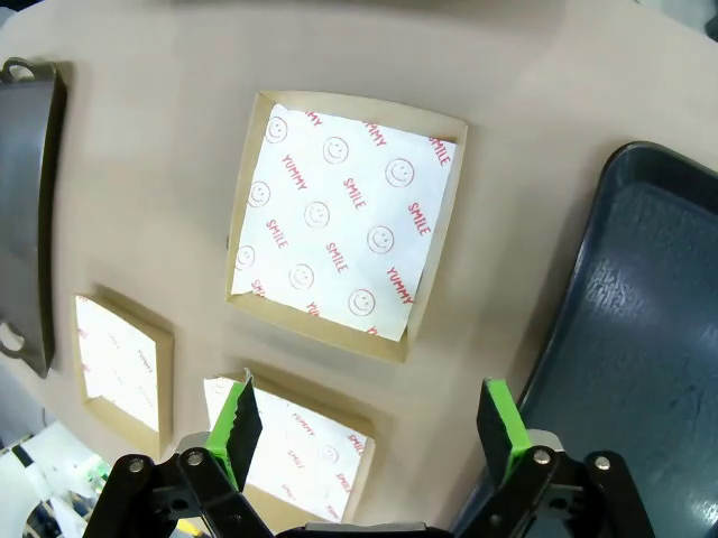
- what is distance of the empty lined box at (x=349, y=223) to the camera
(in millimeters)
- 254 millimeters
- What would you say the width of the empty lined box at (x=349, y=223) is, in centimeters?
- 13.4 centimeters
